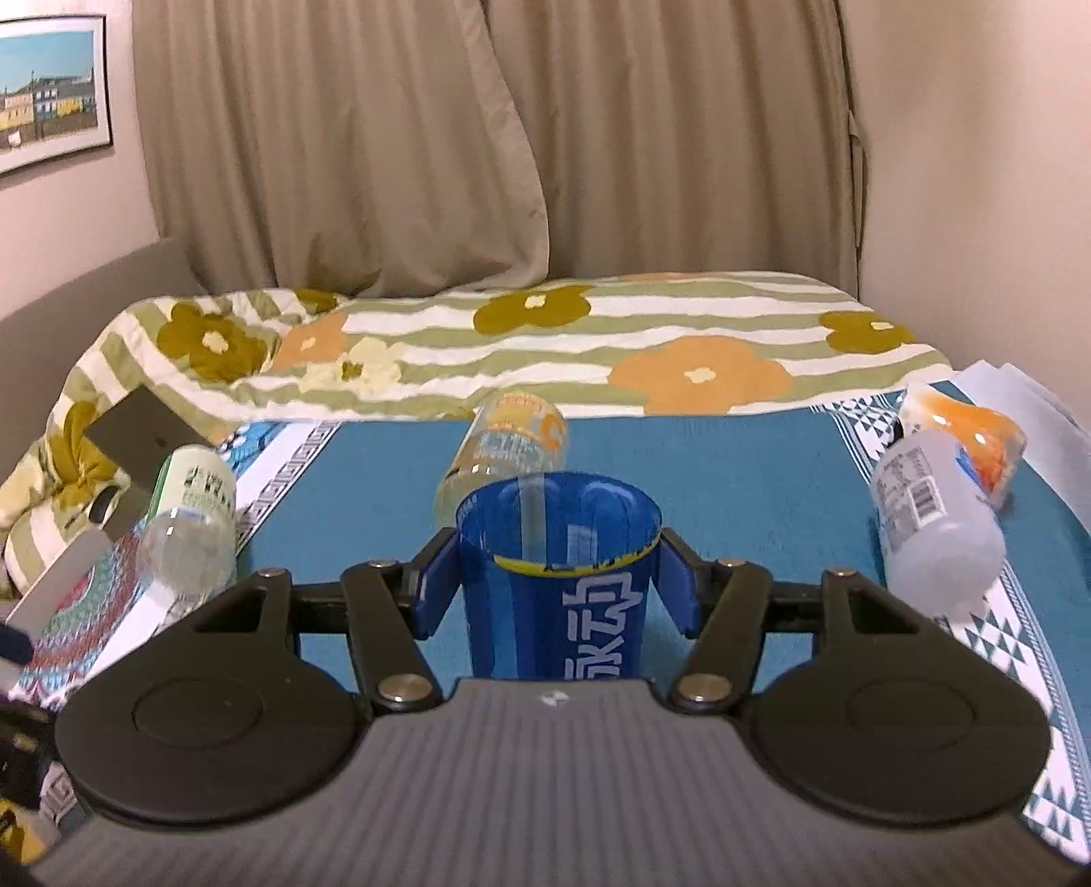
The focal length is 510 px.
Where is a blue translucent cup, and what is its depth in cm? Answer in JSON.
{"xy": [536, 525], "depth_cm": 15.3}
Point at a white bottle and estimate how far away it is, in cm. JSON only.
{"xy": [941, 537], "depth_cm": 15.7}
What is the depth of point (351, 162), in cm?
128.0
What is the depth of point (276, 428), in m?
0.42
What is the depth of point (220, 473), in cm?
28.2
